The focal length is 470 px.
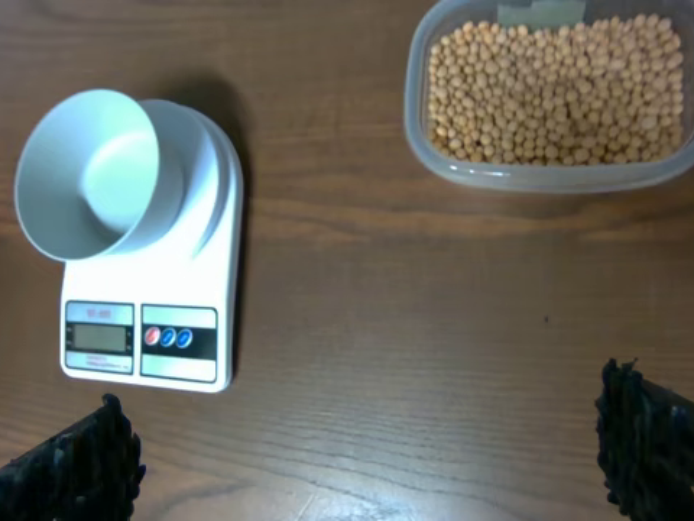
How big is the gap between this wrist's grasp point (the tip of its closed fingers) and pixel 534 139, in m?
0.228

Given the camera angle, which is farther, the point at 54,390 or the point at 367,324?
the point at 54,390

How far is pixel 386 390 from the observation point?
1.056ft

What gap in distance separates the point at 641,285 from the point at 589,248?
38 millimetres

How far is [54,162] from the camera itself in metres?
0.345

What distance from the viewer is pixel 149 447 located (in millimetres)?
365

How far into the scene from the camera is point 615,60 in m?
0.264

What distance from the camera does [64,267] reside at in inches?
16.26

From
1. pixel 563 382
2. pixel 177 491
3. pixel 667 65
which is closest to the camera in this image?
pixel 667 65

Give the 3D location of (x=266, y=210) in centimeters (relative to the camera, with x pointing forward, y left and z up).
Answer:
(36.6, 6.2, 3.9)

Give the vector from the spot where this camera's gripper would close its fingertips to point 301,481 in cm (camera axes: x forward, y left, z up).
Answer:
(23.4, 3.2, -12.0)

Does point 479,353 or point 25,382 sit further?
point 25,382

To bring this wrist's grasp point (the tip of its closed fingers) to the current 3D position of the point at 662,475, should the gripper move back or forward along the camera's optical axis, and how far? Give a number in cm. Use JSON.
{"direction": "back", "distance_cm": 2.7}

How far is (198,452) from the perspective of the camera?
35.4 centimetres

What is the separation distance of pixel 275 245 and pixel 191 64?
18.3 centimetres

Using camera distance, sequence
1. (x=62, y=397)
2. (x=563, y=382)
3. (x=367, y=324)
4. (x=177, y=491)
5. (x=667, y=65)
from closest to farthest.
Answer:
(x=667, y=65) → (x=563, y=382) → (x=367, y=324) → (x=177, y=491) → (x=62, y=397)

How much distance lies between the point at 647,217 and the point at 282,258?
0.812 feet

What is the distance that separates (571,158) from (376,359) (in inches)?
6.96

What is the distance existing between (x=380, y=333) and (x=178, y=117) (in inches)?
8.60

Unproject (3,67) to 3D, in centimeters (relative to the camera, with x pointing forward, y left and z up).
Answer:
(47.0, 34.7, 19.5)

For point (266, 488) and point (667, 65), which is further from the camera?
point (266, 488)

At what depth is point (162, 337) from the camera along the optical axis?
0.355 metres

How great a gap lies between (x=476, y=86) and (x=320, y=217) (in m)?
0.142

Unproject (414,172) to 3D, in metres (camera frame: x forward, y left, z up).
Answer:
(0.337, -0.048, 0.063)

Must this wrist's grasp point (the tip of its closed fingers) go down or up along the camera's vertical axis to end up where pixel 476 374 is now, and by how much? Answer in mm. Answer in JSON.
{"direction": "down", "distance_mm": 40}

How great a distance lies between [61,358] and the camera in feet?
1.251

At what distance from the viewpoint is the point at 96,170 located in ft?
1.185
